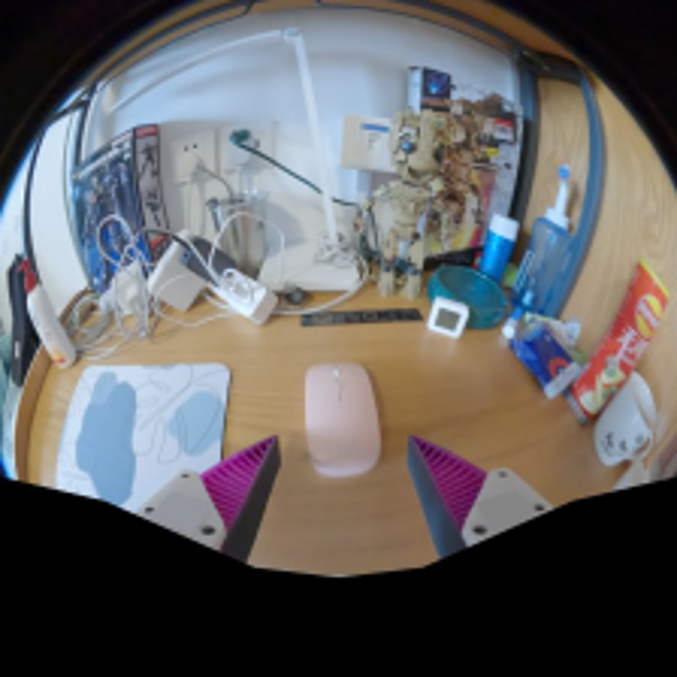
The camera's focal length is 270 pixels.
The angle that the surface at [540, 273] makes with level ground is 78°.
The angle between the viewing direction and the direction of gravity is 46°.
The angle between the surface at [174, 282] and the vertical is 2°.
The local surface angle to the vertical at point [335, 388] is 88°.
